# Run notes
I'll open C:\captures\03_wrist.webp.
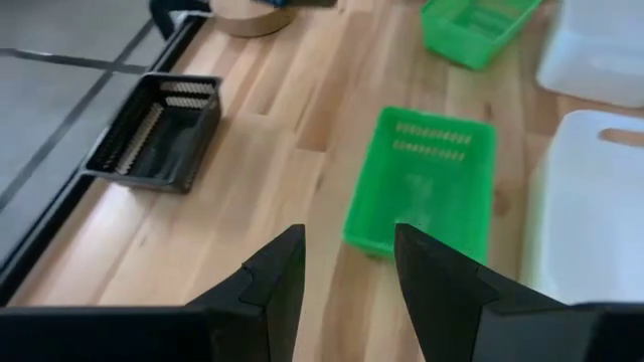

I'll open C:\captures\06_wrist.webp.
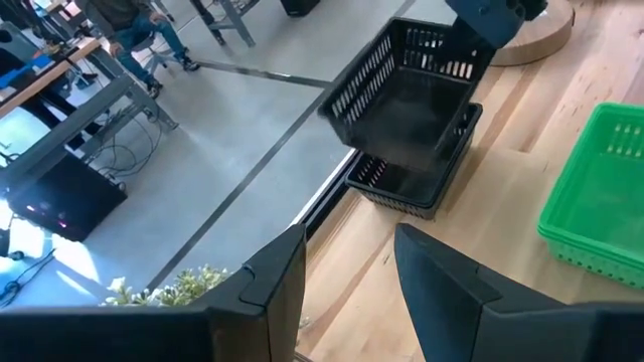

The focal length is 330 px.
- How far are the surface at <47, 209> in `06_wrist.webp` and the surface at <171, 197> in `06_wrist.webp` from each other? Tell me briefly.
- Looks like 84.5 cm.
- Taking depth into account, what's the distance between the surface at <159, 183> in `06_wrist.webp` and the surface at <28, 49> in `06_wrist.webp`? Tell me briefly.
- 131.2 cm or so.
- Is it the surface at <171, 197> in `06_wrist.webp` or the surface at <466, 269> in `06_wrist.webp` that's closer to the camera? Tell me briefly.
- Going with the surface at <466, 269> in `06_wrist.webp`.
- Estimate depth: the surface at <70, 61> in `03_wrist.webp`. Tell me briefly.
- Maybe 207.3 cm.
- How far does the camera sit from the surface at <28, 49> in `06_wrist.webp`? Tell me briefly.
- 233.1 cm from the camera.
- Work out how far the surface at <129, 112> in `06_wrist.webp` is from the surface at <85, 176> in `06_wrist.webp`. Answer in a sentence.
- That's roughly 77.7 cm.
